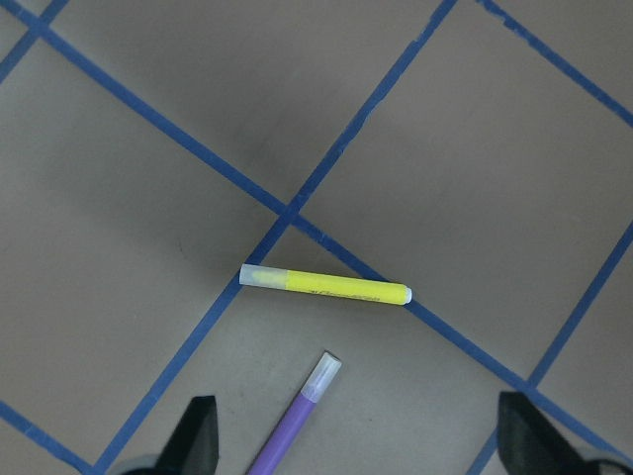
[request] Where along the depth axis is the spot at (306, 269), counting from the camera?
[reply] 33 centimeters.
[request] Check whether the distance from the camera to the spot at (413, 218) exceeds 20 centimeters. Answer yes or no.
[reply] Yes.
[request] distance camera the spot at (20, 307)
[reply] 31 centimeters.
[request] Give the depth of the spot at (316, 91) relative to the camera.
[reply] 35 centimeters.
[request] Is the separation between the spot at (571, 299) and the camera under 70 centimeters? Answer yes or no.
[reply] Yes.
